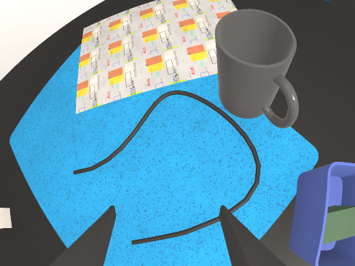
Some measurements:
Input: Checking: how far is the mug at pixel (252, 80) from the bin at pixel (313, 214)? A rough figure will do.
Output: 5 in
Input: I'm trying to tell which is farther from the camera, the bin at pixel (313, 214) or the point at (132, 124).
Output: The point at (132, 124)
Input: Does the block at pixel (340, 223) or the point at (142, 240) sit farther from the camera?
Output: The point at (142, 240)
Input: Roughly how far is the point at (166, 126) from the block at pixel (340, 223) in the actual scene? A rough figure will do.
Output: 9 in
Input: In terms of distance to the camera, which is greater: the point at (143, 4) or the mug at pixel (252, 80)?
Output: The point at (143, 4)
Input: Please tell me the depth of the point at (166, 126) as seen from the camera. A rough figure will do.
Output: 10 in
Input: Which of the point at (60, 73) and the point at (189, 106) is the camera farther from?
Output: The point at (60, 73)
